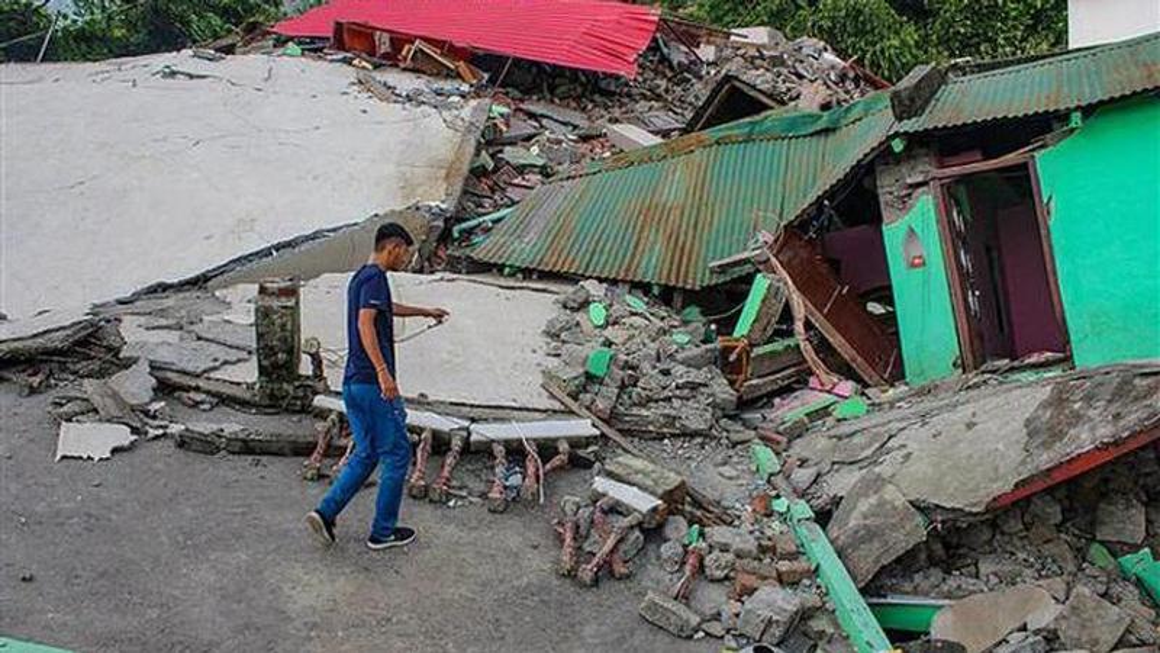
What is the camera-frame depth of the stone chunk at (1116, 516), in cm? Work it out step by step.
Edges: (1094, 519), (1146, 520)
Physical span across the view: about 29.0 cm
Span in pixels = sqrt((1146 - 1094)^2 + (520 - 519)^2) = 52 px
Focal length: about 1000 px
Distance = focal length * physical span / span in pixels = 1000 * 29.0 / 52 = 557.7 cm
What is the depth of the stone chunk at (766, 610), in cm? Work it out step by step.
Edges: (739, 614), (801, 614)
Physical span across the view: about 29.9 cm
Span in pixels = 801 - 739 = 62 px
Distance = focal length * physical span / span in pixels = 1000 * 29.9 / 62 = 482.3 cm
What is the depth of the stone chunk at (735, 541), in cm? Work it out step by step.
Edges: (705, 529), (759, 551)
Physical span across the view: about 31.2 cm
Span in pixels = sqrt((759 - 705)^2 + (551 - 529)^2) = 58 px
Distance = focal length * physical span / span in pixels = 1000 * 31.2 / 58 = 537.9 cm
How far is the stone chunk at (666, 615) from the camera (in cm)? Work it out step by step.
Edges: (641, 601), (699, 630)
Physical span across the view: about 31.6 cm
Span in pixels = sqrt((699 - 641)^2 + (630 - 601)^2) = 65 px
Distance = focal length * physical span / span in pixels = 1000 * 31.6 / 65 = 486.2 cm
